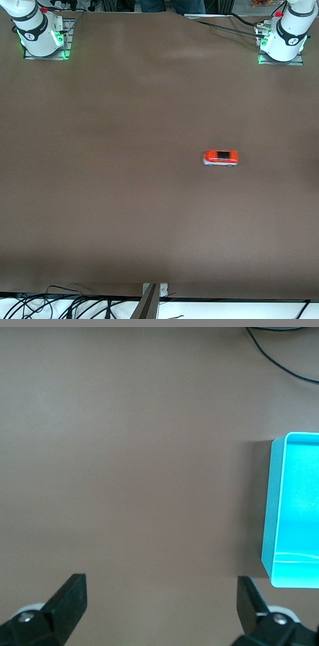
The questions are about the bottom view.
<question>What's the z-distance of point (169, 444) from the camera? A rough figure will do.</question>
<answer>Around 0.59 meters.</answer>
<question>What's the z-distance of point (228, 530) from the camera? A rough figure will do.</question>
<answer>Around 0.61 meters.</answer>
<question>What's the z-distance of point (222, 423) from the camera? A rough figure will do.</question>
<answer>Around 0.58 meters.</answer>
